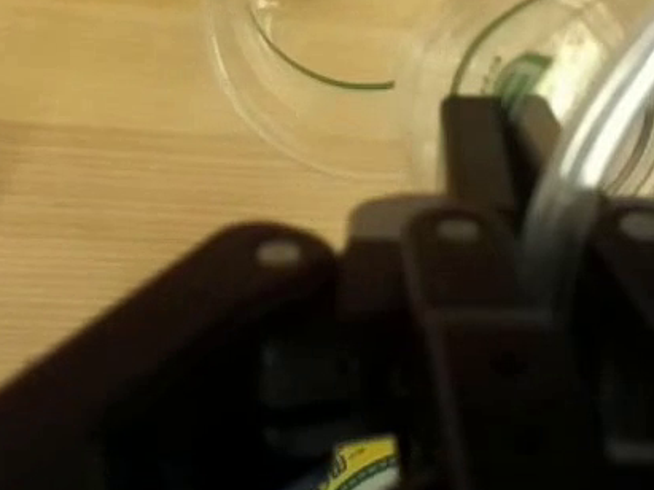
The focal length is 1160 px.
checking depth order, the point at (223, 148) or the point at (77, 428) nearer the camera? -> point at (77, 428)
which of the point at (514, 346) and the point at (336, 287) does the camera see from farther away -> point at (336, 287)
How far does the camera sit from the point at (315, 194)? Answer in metres. Just the number. -> 0.419
i need the depth for the point at (258, 78)
Answer in metres. Just the number. -> 0.395
How far is it from the point at (258, 78) over to the point at (336, 287)? Answer in metres. Just the number. -> 0.274
